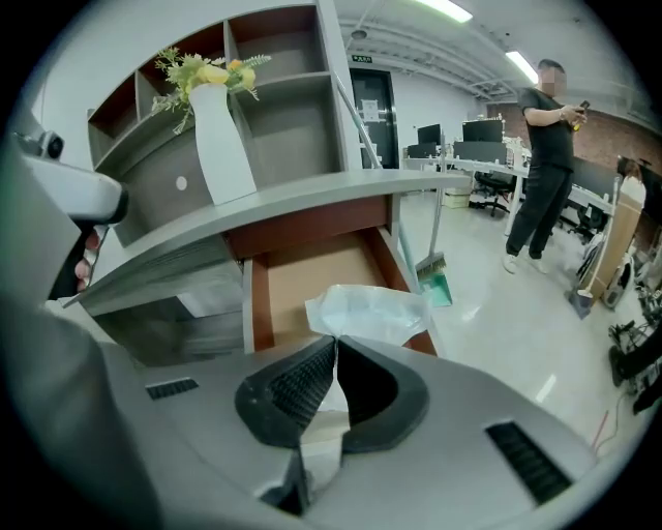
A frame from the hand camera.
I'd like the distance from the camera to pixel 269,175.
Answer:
It's 0.46m away.
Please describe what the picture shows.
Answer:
A gripper holds a pale, translucent item in front of an open drawer beneath a grey tabletop with a white vase of yellow flowers, while a person in dark clothing stands in the background.
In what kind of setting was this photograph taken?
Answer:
An indoor office or workspace
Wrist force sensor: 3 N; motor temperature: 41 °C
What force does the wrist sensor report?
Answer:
The wrist sensor reports a force of 3 N.
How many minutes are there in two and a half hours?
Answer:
There are 150 minutes in two and a half hours.
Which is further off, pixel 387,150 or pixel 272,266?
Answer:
That's pixel 387,150.
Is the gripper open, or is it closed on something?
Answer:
Closed on pale, thin material
